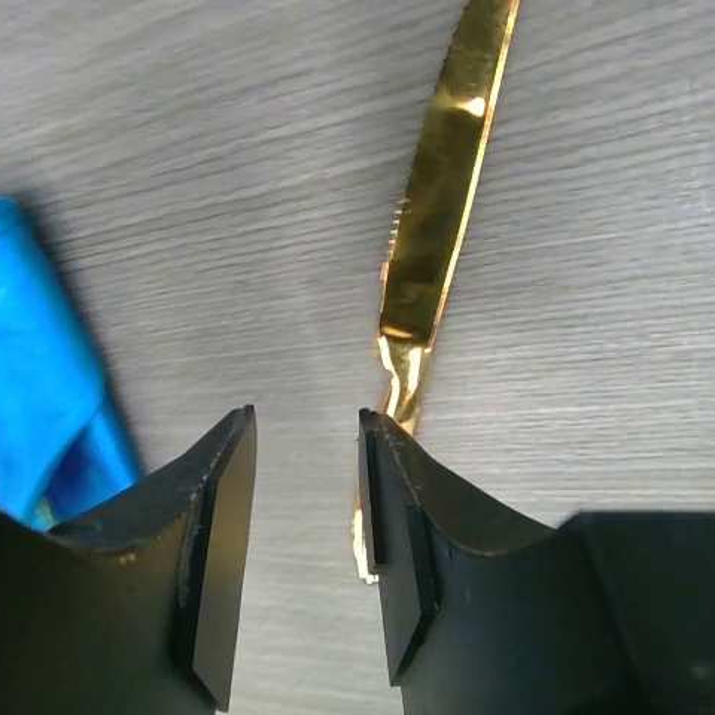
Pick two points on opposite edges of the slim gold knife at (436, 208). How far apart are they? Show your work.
Actual size ≈ 1.8 cm
Edges: (403, 200), (468, 217)
Size in pixels = √((468 − 403)² + (217 − 200)²) = 67 px
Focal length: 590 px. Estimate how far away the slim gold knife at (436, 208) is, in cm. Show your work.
Depth = focal length × actual size / size in pixels = 590 × 1.8 / 67 = 15.9 cm
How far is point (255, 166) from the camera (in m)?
0.177
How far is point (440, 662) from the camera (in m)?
0.066
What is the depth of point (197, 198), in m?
0.188
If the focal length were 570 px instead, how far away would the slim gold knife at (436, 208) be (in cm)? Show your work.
Depth = focal length × actual size / size in pixels = 570 × 1.8 / 67 = 15.3 cm
